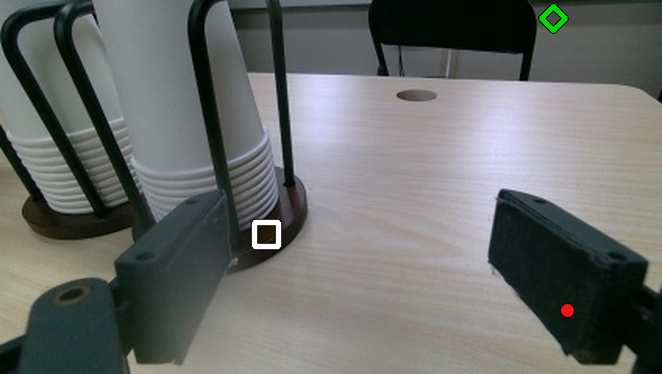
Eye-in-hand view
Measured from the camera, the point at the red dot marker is 2.8 in away.
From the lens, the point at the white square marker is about 7.4 in away.
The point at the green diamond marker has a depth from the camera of 47.8 in.
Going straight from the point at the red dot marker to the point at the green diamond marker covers 59.4 in.
